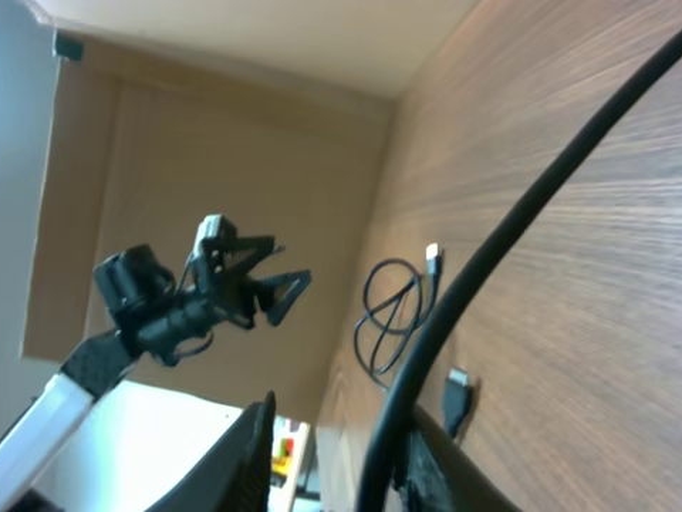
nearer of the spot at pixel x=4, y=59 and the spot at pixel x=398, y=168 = spot at pixel x=398, y=168
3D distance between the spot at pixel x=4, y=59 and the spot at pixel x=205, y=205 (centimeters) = 187
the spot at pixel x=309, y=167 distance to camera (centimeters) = 105
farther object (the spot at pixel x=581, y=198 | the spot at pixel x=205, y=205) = spot at pixel x=205, y=205
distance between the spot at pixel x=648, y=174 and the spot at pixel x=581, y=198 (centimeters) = 5
